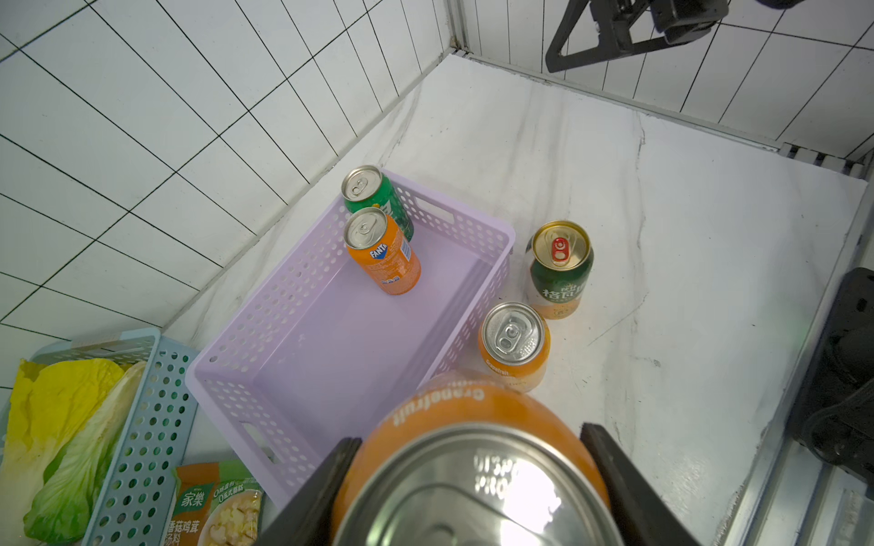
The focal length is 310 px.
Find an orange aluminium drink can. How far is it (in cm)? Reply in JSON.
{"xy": [378, 245], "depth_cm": 33.5}
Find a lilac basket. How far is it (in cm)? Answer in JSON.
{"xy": [326, 349], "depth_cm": 41.0}
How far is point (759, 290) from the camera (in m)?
0.34
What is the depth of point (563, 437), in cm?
6.5
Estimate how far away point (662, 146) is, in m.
0.44
